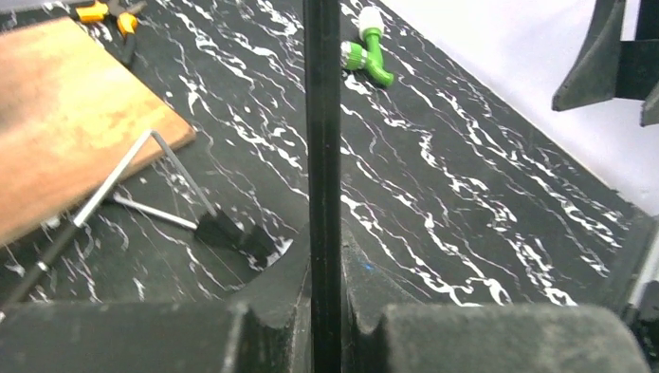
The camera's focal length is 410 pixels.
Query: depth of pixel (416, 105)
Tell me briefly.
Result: Maybe 608 millimetres.
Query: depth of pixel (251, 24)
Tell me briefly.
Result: Maybe 604 millimetres.
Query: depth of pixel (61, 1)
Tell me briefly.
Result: Maybe 508 millimetres.
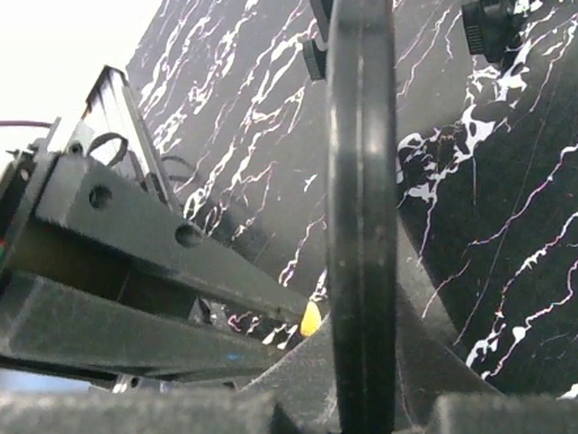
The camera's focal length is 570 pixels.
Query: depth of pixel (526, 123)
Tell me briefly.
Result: Maybe 301 millimetres.
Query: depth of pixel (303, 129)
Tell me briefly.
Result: Maybe 468 millimetres.
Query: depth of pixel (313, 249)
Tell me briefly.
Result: Maybe 414 millimetres.
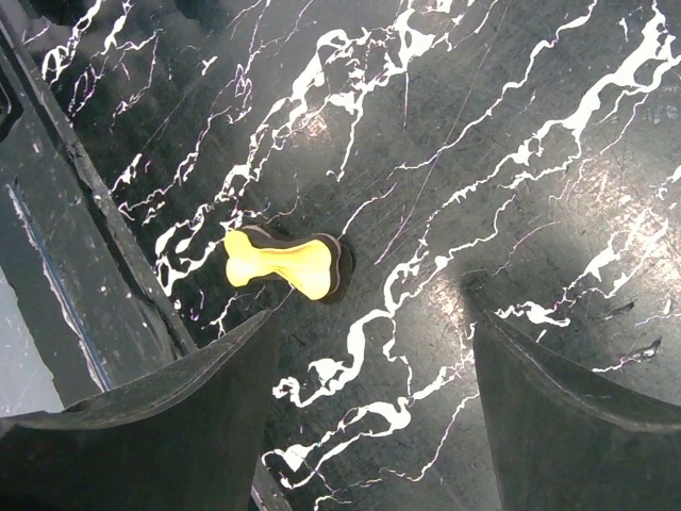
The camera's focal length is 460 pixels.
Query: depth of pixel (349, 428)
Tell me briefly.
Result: Maybe 274 millimetres.
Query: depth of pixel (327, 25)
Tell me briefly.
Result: Maybe 282 millimetres.
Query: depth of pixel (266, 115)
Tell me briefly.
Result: Maybe 304 millimetres.
